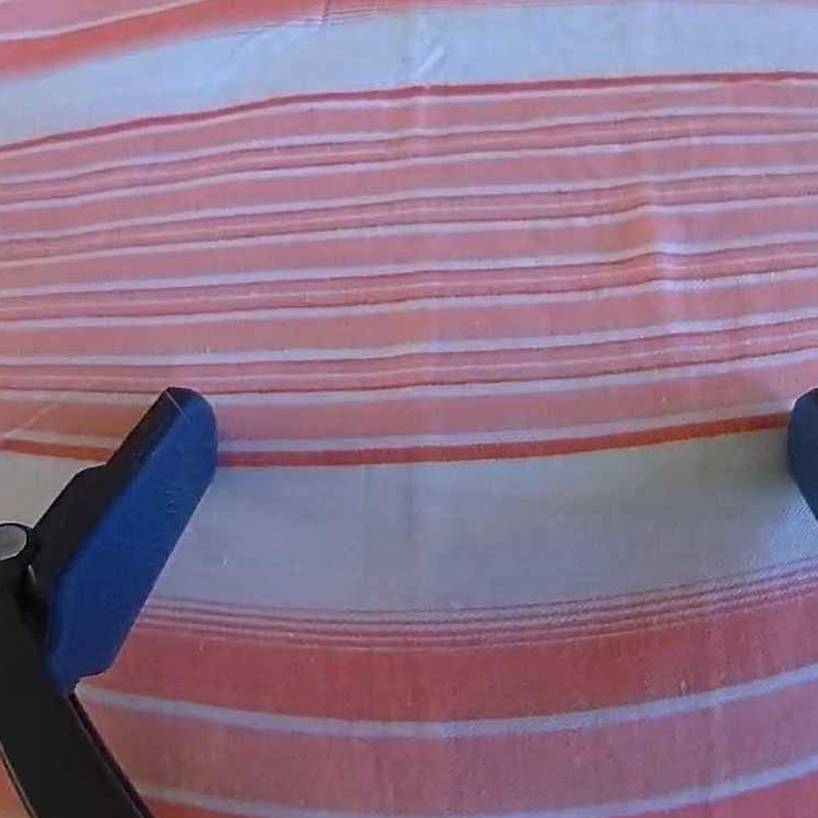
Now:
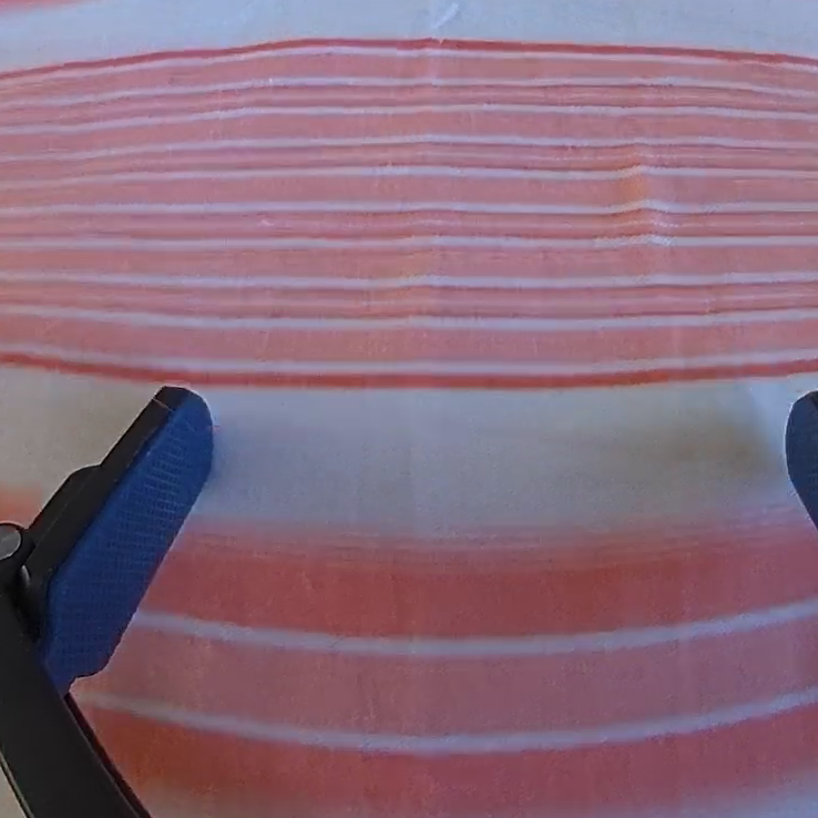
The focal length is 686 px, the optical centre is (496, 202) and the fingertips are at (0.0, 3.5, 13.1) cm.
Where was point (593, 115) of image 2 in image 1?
[592, 155]
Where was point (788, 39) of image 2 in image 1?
[792, 53]
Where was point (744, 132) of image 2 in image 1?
[752, 159]
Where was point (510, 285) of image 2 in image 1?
[514, 346]
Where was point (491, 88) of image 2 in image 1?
[483, 134]
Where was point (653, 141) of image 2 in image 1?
[657, 177]
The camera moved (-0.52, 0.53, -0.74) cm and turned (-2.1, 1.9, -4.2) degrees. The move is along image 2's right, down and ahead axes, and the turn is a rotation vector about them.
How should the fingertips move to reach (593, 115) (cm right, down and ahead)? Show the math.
In image 1: (592, 155)
Lens distortion: small
Without the rotation = (592, 155) rotated by (2.1, -1.9, 4.2) degrees = (573, 136)
Parallax in y = 136 - 115 = 21 px
Pixels from centre = 136 - 202 = -66 px
Depth = (focal length * move down - pixels from centre * move ahead) / parallax = (686 * 0.53 - (-66) * (-0.74)) / 21 = (363.58 - 48.84) / 21 = 314.74 / 21 = 15.0 cm
Right of the camera = (x - centre x) * depth / focal length = (593 - 496) * 15.0 / 686 = 2.1 cm
Down from the camera = (y - centre y) * depth / focal length = (115 - 202) * 15.0 / 686 = -1.9 cm
Offset = (right, down, depth) - fingertips = (2.1, -1.9, 15.0) - (0.0, 3.5, 13.1) = (2.1, -5.4, 1.9) cm
Between the fingers? no
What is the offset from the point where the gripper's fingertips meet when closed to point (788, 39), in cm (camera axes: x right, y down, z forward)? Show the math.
In image 1: (792, 53)
Lens distortion: too large to triangulate
Depth by eye ≈ 16.7 cm
Right of the camera ≈ 7.8 cm
Down from the camera ≈ -4.3 cm
Offset = (right, down, depth) - fingertips = (7.8, -4.3, 16.7) - (0.0, 3.5, 13.1) = (7.8, -7.8, 3.6) cm
Between the fingers? no
